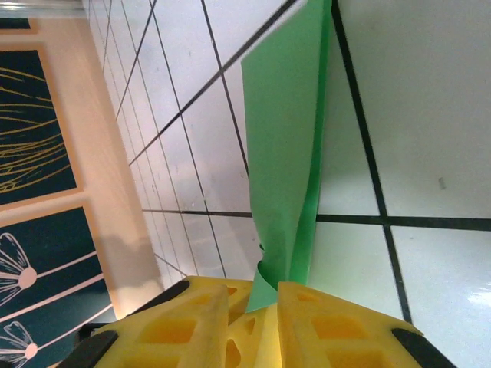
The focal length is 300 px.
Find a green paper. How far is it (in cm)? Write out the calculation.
Pixel: (284, 70)
Opposite edges: (269, 304), (287, 20)
Size in the image = sqrt((287 - 269)^2 + (304 - 20)^2) = 285 px
Physical size: about 12.5 cm
Depth = focal length * physical size / size in the image = 300 * 12.5 / 285 = 13.2 cm
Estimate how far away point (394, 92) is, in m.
0.10
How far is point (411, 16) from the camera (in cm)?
9.2
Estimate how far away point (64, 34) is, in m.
0.67
